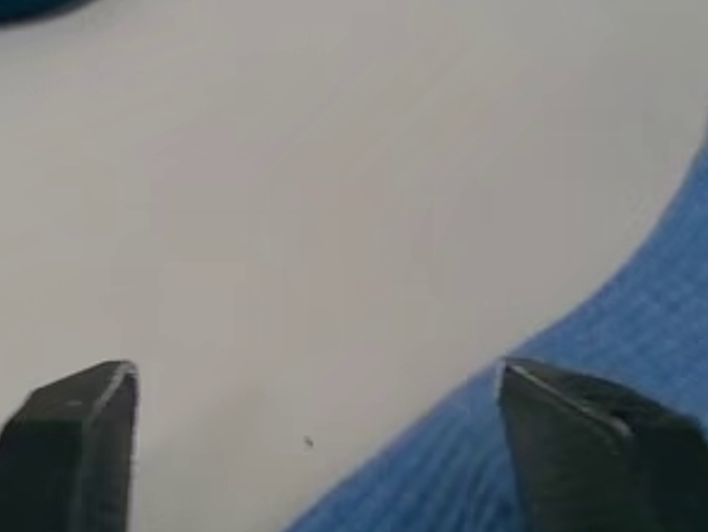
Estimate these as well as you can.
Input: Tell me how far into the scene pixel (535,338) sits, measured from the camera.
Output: 14.8 cm.
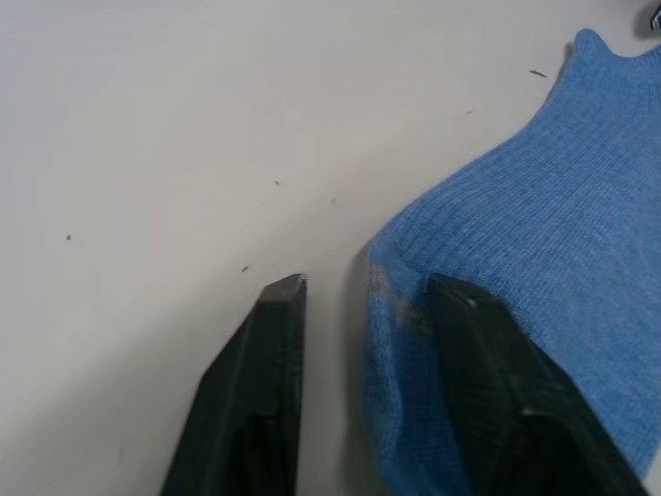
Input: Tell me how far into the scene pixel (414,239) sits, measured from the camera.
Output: 9.9 cm.
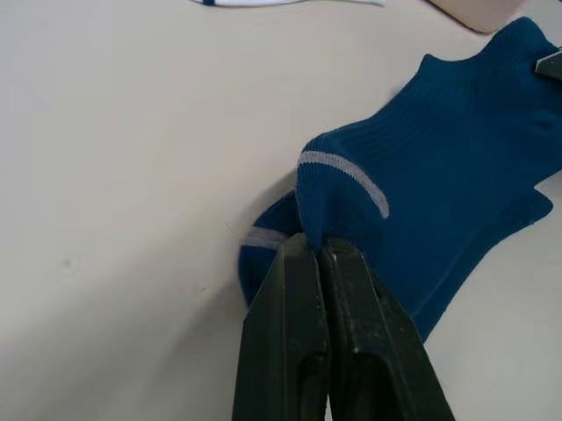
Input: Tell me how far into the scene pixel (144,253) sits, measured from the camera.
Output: 12.3 cm.
